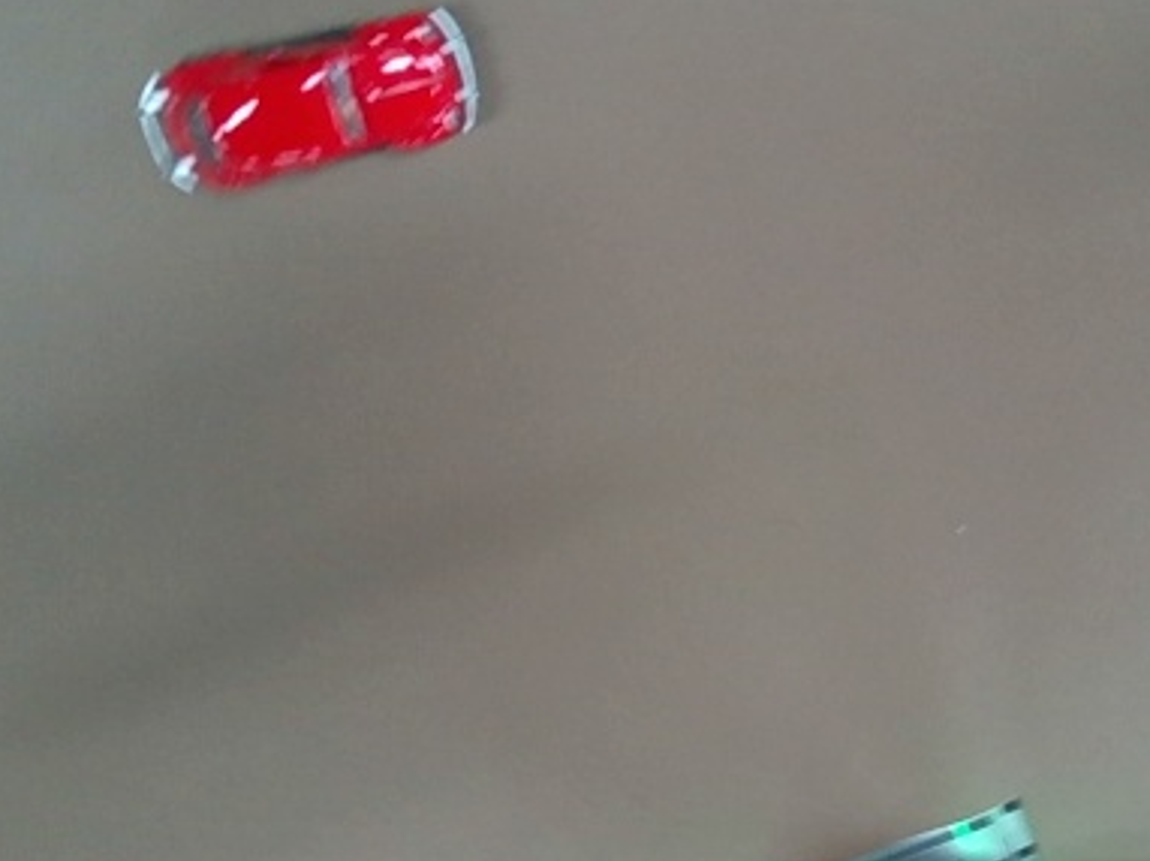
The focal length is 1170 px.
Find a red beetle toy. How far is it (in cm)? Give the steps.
Location: (245, 115)
Opposite edges: (146, 138), (470, 68)
Size in pixels = √((470 - 146)² + (138 - 68)²) = 331 px
Physical size ≈ 11.4 cm
Distance from the camera = focal length × physical size / size in pixels = 1170 × 11.4 / 331 = 40.3 cm
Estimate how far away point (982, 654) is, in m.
0.57
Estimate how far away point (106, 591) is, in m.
0.48
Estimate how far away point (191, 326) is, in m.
0.43
